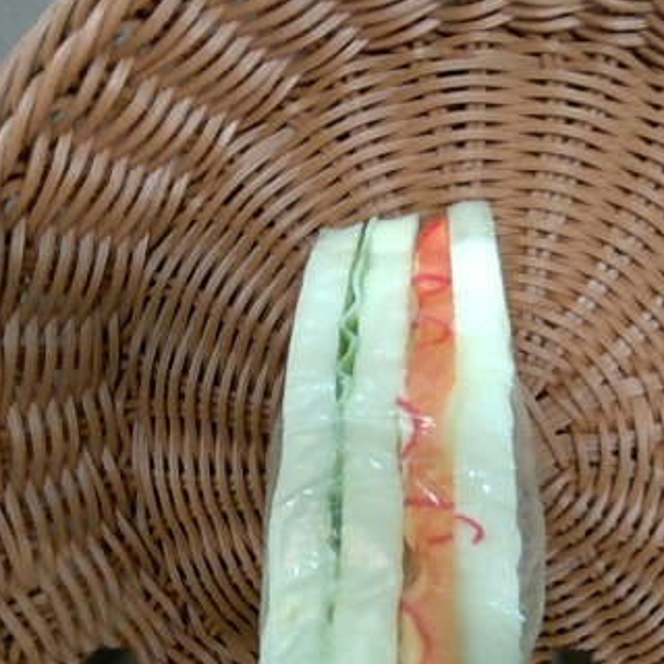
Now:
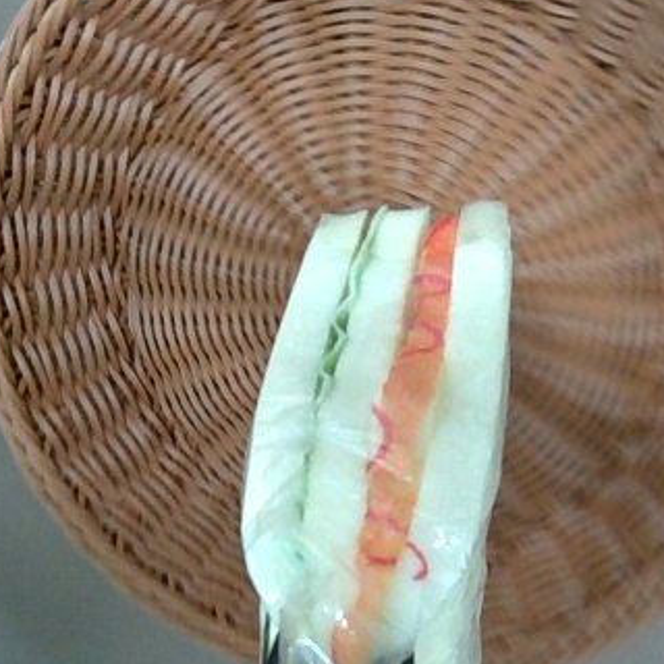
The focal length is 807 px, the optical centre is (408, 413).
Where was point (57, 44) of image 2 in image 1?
[71, 92]
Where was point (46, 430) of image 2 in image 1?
[14, 628]
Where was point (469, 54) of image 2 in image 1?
[625, 137]
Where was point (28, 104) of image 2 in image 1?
[21, 173]
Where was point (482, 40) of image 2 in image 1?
[643, 123]
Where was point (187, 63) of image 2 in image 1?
[242, 127]
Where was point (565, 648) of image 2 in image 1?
out of view
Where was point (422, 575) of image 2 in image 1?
moved
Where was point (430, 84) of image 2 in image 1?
[572, 174]
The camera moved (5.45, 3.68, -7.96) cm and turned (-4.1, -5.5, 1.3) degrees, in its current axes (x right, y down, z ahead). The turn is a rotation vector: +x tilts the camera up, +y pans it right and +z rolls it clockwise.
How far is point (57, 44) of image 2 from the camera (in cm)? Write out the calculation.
Match in image 1: (71, 92)
Lens distortion: small
With the camera's turn undone = (71, 92) rotated by (4.1, 5.5, -1.3) degrees = (142, 43)
Disparity in x = 142 - 57 = 85 px
Pixels from centre = 142 - 408 = -266 px
Depth = (focal length × move right - pixels from centre × move ahead) / disparity = (807 × 5.45 - (-266) × (-7.96)) / 85 = (4398.15 - 2117.36) / 85 = 2280.79 / 85 = 26.8 cm
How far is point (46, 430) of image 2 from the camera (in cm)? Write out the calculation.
Match in image 1: (14, 628)
Lens distortion: small
With the camera's turn undone = (14, 628) rotated by (4.1, 5.5, -1.3) degrees = (115, 567)
Disparity in y = 567 - 430 = 137 px
Pixels from centre = 567 - 413 = 154 px
Depth = (focal length × move down - pixels from centre × move ahead) / disparity = (807 × 3.68 - 154 × (-7.96)) / 137 = (2969.76 - (-1225.84)) / 137 = 4195.6 / 137 = 30.6 cm
